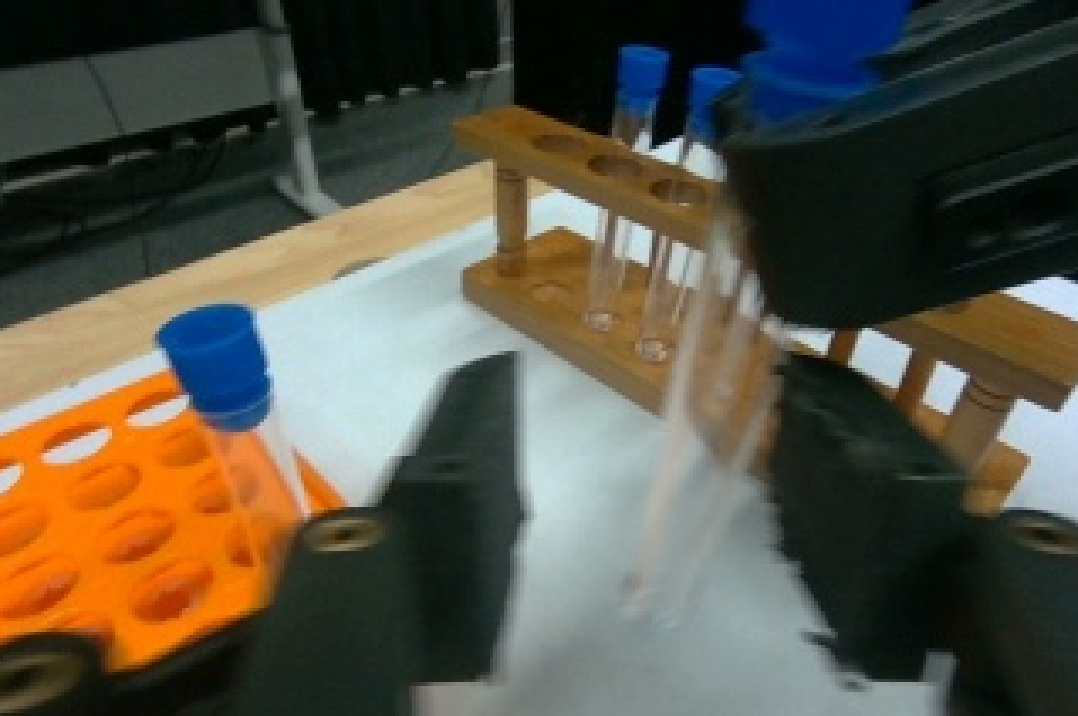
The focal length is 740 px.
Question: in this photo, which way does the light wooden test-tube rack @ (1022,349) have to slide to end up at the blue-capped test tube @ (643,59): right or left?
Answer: left

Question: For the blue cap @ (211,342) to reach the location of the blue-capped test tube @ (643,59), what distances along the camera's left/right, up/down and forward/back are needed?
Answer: right by 84 mm, up by 103 mm, forward by 122 mm

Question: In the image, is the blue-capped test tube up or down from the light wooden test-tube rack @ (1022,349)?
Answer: up

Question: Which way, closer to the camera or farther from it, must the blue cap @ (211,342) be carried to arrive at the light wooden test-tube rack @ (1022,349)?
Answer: farther

